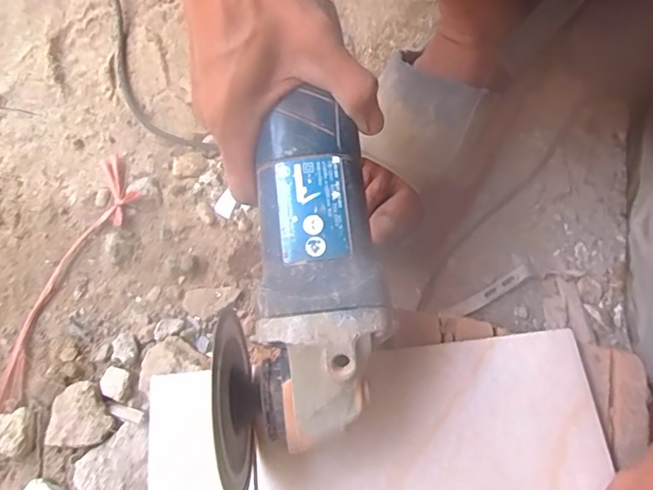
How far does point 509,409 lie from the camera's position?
308mm

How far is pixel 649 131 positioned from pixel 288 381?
397mm

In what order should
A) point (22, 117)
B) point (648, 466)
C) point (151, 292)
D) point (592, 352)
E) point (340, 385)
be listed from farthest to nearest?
1. point (22, 117)
2. point (151, 292)
3. point (592, 352)
4. point (648, 466)
5. point (340, 385)

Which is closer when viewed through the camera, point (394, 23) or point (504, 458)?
point (504, 458)

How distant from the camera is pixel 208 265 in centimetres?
45.7

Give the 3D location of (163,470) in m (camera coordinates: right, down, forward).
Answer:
(-0.099, 0.137, 0.301)

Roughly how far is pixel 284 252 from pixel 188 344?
197 mm

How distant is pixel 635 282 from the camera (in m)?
0.40

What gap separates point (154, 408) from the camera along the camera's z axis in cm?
31.4

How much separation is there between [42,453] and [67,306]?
0.392 feet

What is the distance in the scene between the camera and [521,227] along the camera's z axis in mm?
443

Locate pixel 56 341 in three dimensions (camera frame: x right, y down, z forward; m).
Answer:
(-0.231, 0.083, 0.424)

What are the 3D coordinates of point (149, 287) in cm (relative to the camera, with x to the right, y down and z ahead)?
(-16.1, 3.8, 44.9)

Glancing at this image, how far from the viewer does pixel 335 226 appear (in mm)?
260

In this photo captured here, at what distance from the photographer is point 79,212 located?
472 millimetres

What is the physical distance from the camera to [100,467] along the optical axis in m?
0.38

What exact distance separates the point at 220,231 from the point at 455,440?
28.0 centimetres

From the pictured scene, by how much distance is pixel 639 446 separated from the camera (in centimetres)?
30.6

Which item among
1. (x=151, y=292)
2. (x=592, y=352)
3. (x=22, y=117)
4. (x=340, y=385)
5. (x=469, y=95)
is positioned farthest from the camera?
(x=22, y=117)

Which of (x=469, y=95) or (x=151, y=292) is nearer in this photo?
(x=469, y=95)

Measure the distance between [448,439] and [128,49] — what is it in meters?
0.48

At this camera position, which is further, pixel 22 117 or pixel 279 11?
pixel 22 117

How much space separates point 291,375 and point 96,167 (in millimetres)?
352
